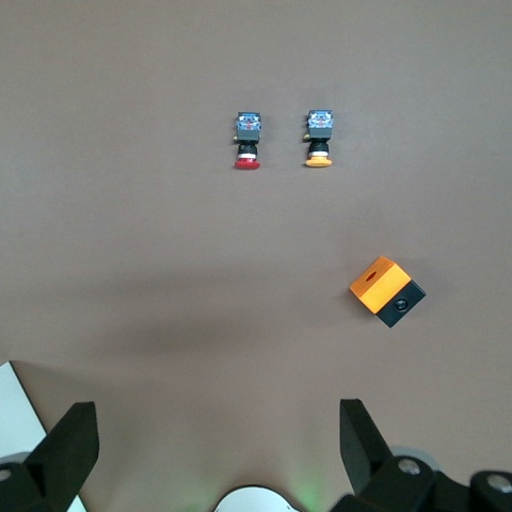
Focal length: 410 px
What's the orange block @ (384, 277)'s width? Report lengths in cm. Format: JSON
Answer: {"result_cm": 7.2}
